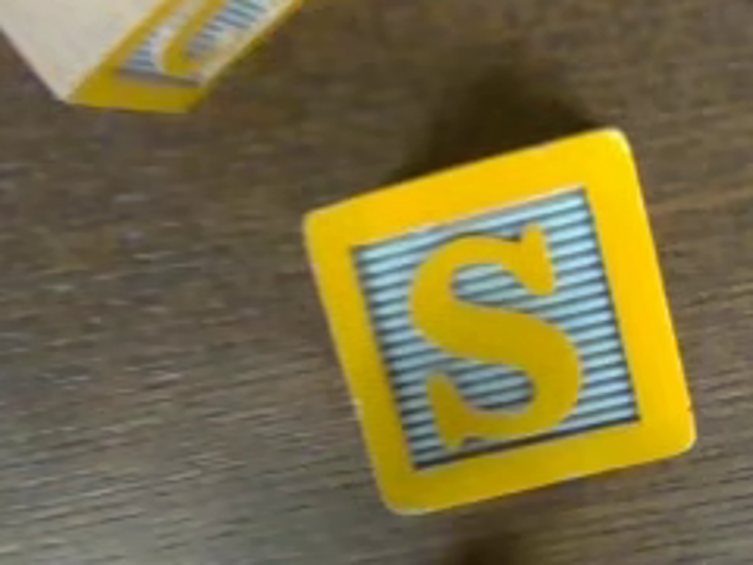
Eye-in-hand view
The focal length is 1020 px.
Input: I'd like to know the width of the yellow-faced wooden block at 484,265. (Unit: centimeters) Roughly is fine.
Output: About 3 cm.
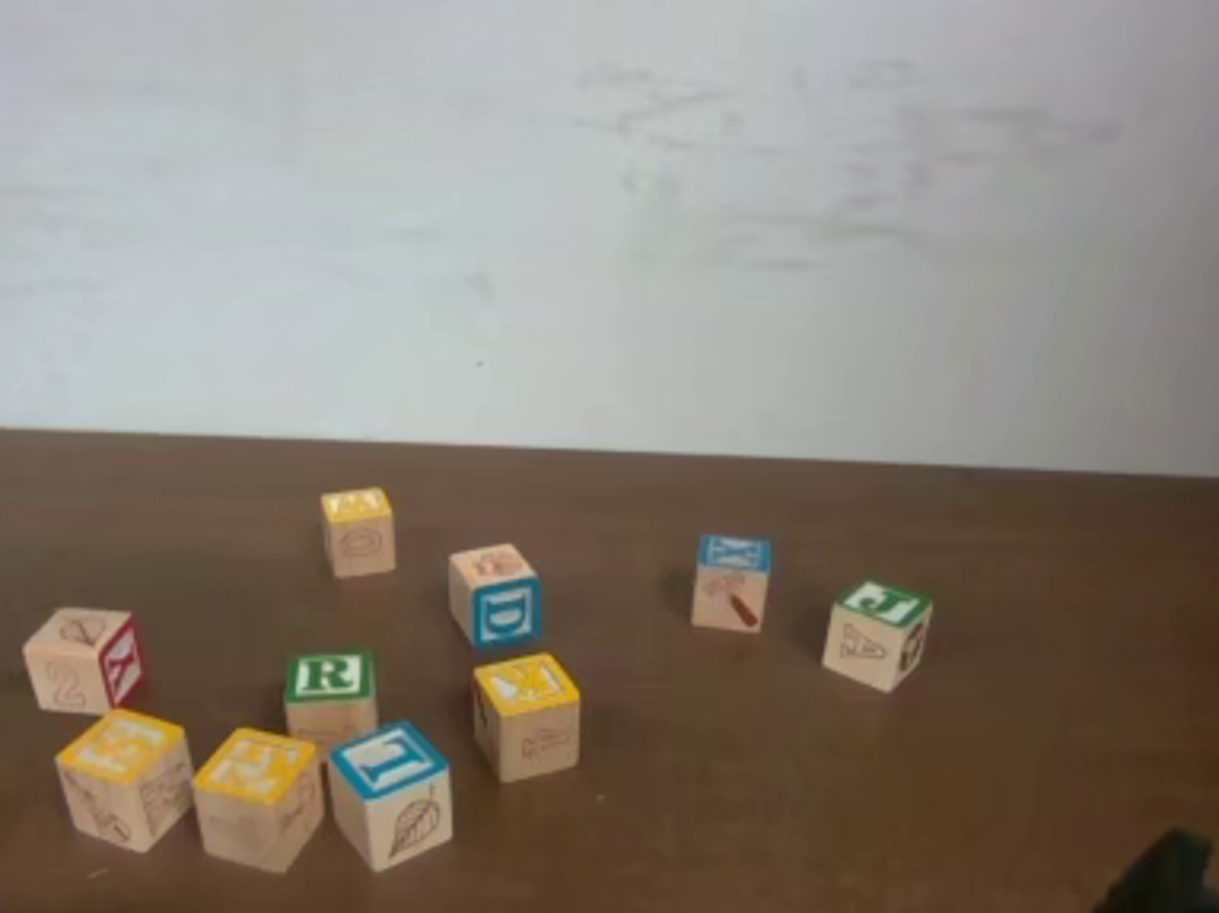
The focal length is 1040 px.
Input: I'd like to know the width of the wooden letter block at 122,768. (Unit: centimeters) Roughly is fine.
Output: About 4 cm.
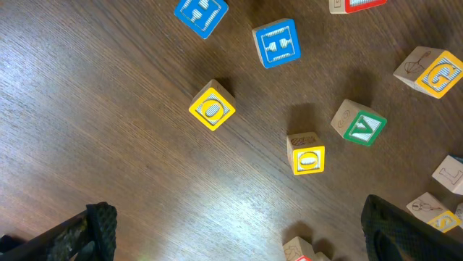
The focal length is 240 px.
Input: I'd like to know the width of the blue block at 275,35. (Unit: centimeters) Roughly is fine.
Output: About 3 cm.
